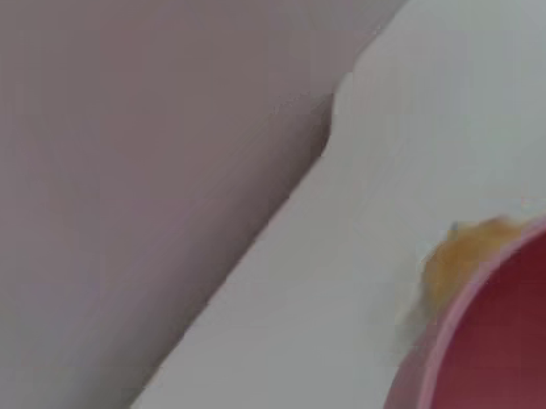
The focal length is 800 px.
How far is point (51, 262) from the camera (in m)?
0.400
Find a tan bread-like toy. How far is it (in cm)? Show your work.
Location: (469, 245)
Opposite edges: (423, 291), (500, 217)
Span in the image = √((500 - 423)² + (291 - 217)²) = 107 px
Real span ≈ 4.7 cm
Depth = focal length · real span / span in the image = 800 · 4.7 / 107 = 35.1 cm
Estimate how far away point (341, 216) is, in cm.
45.3
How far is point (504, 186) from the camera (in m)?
0.417
